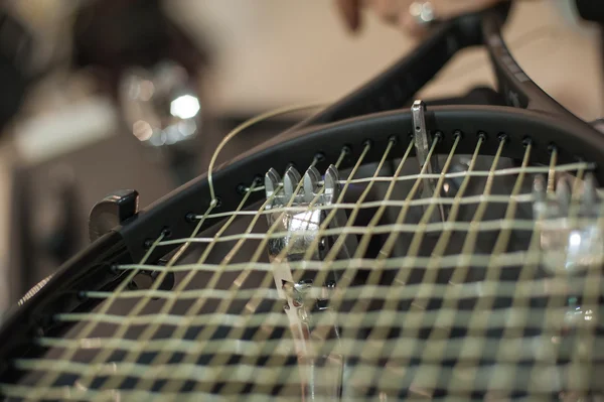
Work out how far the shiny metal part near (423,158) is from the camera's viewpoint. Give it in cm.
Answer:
52.4 cm
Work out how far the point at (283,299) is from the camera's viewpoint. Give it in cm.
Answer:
51.2 cm
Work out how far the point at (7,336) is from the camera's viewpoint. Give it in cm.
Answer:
49.6 cm
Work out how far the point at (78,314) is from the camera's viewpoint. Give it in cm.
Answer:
51.1 cm
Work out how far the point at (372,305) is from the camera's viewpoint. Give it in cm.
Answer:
51.1 cm
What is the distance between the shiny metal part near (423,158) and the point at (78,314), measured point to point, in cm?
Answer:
17.0 cm
